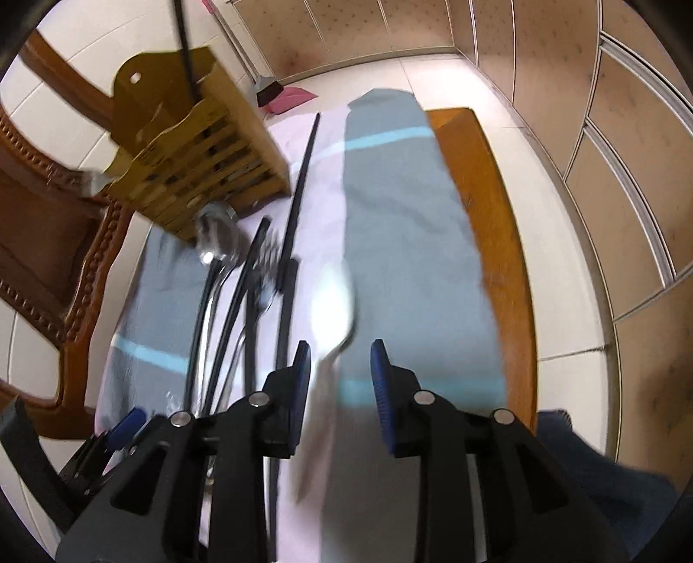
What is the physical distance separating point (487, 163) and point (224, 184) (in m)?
0.233

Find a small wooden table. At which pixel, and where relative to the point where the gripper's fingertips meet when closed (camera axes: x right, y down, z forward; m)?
(490, 208), offset (0.110, -0.092, 0.044)

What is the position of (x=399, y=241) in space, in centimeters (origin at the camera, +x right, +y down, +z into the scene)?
(3.9, -2.7, 17.7)

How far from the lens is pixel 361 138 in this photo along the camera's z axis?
0.751 feet

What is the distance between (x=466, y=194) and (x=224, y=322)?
0.732 feet

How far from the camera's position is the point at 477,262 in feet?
0.492

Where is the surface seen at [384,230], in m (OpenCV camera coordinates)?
(0.030, -0.037, 0.185)

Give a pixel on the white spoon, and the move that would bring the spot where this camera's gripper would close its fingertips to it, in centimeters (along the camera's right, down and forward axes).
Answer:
(333, 303), offset (-0.7, -2.2, 5.1)

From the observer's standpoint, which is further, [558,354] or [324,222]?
[558,354]

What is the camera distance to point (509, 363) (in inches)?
5.12

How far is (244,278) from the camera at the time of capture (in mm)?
220

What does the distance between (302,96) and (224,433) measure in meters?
1.534

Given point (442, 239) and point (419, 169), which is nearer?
point (442, 239)

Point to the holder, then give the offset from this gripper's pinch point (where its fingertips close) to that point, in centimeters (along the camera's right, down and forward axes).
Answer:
[190,147], offset (-12.1, -14.3, 3.6)

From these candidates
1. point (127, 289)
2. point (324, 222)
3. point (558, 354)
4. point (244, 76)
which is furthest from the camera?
point (244, 76)

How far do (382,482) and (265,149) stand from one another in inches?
10.31

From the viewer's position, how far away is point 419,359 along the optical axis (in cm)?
14.2

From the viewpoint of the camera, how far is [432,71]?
39.70 inches

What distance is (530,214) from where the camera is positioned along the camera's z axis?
0.588 metres

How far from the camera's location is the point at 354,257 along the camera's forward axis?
188 millimetres
